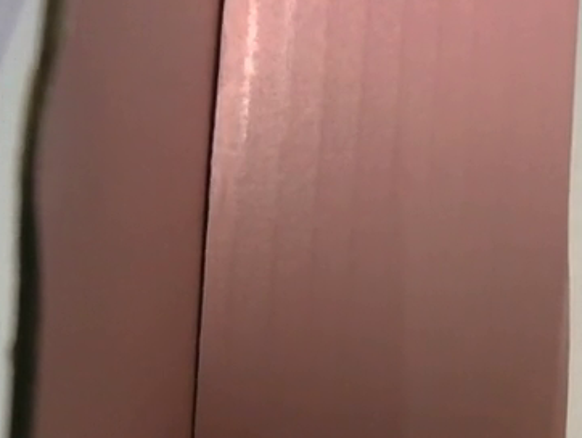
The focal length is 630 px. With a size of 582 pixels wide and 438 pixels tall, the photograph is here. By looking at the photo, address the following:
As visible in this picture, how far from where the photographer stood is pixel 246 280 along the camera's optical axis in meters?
0.07

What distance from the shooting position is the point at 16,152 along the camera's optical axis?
18.77 inches

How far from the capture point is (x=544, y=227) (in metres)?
0.07

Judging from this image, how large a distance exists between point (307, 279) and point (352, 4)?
0.099ft

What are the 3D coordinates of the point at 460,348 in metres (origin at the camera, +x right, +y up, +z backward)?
(0.018, -0.014, -0.065)

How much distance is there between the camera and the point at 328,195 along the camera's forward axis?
0.223ft

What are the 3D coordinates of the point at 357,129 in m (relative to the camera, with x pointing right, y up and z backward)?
(0.007, 0.010, -0.069)

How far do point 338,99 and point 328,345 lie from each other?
2.6 cm

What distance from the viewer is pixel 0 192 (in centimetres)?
47.5

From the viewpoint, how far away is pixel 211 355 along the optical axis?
67 mm

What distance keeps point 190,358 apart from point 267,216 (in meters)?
0.02

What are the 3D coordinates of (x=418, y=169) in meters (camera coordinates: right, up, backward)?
(0.014, 0.005, -0.068)

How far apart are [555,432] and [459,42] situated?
4.4 cm

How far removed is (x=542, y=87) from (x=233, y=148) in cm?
3.4

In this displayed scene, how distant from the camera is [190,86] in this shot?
0.223ft

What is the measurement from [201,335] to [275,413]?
0.01m

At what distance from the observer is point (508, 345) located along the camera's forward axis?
0.07 meters

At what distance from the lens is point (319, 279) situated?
6.7 cm
